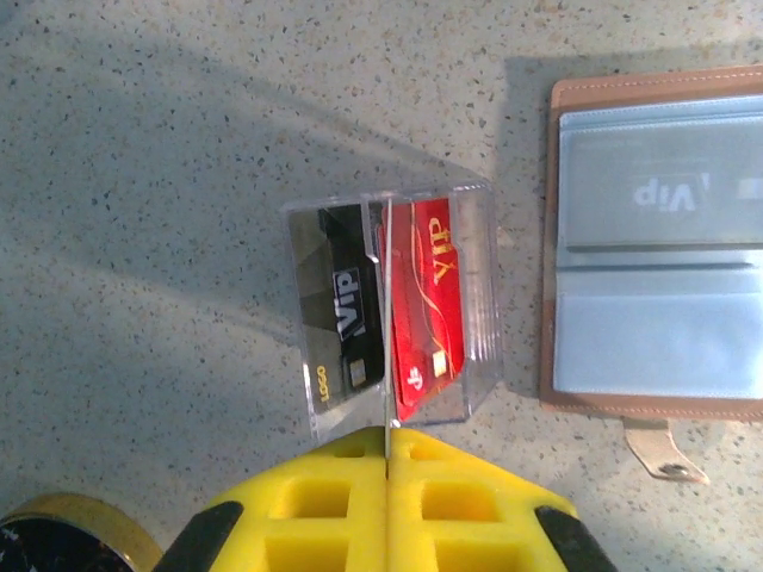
How much further along its pointing direction must the tool tip go to reach the level of the red credit card?
A: 17 cm B: 11 cm
Answer:
B
Left of the end effector or right of it, where's the red credit card?
A: left B: right
Answer:
B
